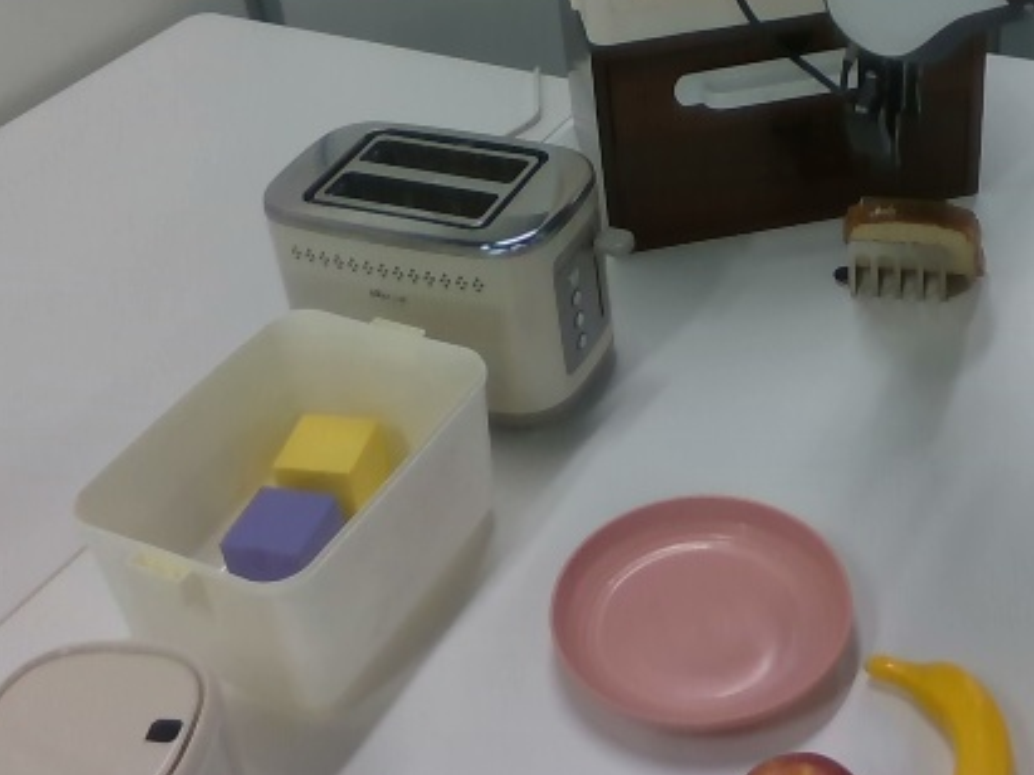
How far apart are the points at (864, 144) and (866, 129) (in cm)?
2.7
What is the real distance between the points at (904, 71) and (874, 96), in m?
0.036
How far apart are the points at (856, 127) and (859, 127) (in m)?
0.002
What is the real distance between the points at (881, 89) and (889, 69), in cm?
1.6
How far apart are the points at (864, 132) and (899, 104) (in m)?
0.038
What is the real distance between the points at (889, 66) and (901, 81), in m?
0.027
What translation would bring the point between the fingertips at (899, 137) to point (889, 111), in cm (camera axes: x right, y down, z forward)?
-1.9, -1.6, -6.8
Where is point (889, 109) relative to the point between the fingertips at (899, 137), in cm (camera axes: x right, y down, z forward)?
-2.0, -1.8, -7.0
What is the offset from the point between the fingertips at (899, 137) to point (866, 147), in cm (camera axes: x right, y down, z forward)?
-3.6, 1.0, -6.7
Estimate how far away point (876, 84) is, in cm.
110.8
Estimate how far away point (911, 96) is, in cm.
120.8
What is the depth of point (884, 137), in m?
1.119
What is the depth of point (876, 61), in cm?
109.6
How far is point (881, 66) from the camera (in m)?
1.099
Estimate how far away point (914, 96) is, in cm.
120.7
